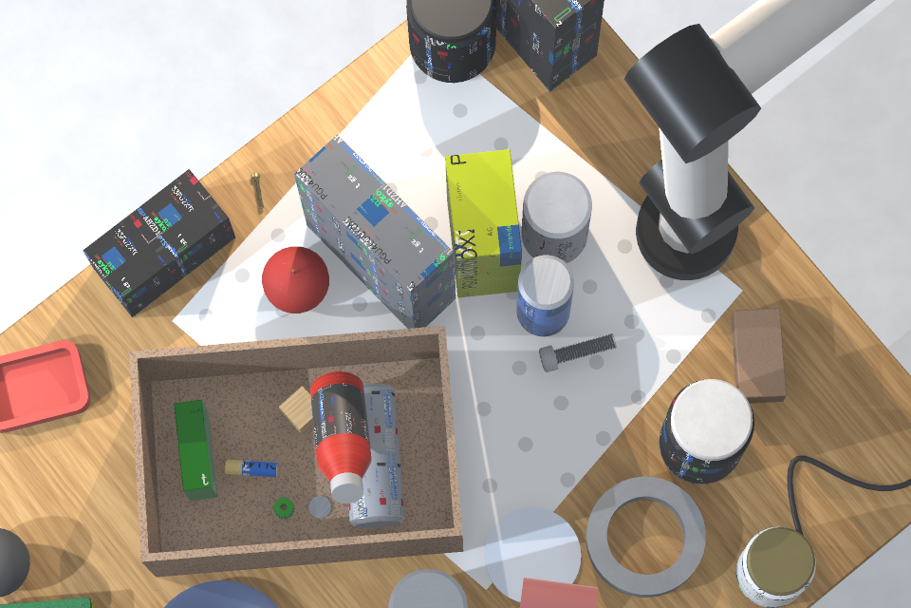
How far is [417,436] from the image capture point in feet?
9.05

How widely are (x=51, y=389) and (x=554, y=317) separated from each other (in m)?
0.50

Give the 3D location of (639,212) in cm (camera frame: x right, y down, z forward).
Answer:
(18.1, -9.0, 277.6)

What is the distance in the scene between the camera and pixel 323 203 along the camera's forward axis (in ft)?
8.55

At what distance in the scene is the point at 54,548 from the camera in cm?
274.2

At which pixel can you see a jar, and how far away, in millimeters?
(706,431), 2618 millimeters

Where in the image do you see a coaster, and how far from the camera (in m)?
[531,550], 2.733 m

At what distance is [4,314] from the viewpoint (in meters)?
3.57

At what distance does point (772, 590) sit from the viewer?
8.628ft

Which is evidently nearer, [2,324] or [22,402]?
[22,402]

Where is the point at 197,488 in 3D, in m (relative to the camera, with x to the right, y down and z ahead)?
(-0.246, 0.176, 2.684)

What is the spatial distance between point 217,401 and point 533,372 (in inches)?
12.30

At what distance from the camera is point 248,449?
2757 mm

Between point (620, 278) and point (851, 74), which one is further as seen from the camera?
point (851, 74)

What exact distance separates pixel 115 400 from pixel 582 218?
1.632 ft

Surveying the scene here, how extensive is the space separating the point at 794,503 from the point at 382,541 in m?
0.42

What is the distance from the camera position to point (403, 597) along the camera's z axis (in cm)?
261.9

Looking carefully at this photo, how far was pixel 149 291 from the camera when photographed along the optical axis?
2751 millimetres
